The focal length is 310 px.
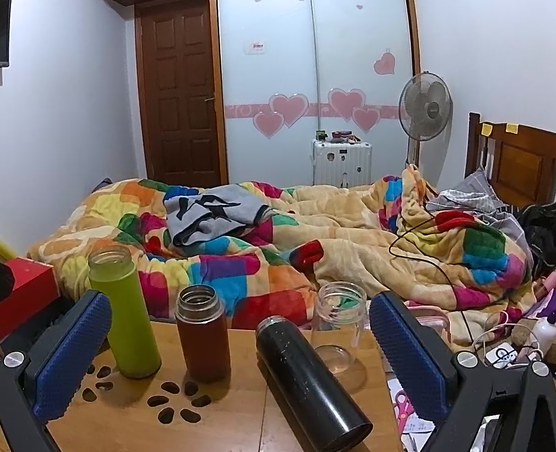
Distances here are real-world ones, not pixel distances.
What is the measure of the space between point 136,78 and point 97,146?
0.917 meters

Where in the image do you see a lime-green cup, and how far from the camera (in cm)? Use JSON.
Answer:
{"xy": [124, 315], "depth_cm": 31.9}

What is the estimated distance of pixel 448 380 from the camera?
71mm

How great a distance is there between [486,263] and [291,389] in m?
0.640

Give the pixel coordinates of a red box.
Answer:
(11, 300)

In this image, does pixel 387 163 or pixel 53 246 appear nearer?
pixel 53 246

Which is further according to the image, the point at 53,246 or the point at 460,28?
the point at 460,28

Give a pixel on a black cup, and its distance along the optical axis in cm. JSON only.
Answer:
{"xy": [312, 385], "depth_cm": 29.9}

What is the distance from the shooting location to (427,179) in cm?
213.7

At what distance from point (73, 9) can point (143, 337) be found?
7.897 feet

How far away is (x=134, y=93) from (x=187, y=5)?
1035 millimetres

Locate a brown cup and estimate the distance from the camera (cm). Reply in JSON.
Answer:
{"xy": [202, 334], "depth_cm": 33.1}

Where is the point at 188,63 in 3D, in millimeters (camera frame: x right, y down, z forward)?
(-812, -1528, 2507)

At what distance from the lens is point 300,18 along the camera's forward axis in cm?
187.6

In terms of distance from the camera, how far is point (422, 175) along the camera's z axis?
7.243 feet

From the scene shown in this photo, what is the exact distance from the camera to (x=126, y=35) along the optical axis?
232.7 centimetres

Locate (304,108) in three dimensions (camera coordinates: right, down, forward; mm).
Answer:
(214, -859, 2153)

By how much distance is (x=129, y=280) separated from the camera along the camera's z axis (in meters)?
0.318

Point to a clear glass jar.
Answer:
[337,334]

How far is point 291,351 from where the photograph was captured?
35.0 centimetres

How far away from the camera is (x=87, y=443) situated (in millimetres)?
237

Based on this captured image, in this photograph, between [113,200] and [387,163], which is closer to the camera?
[113,200]
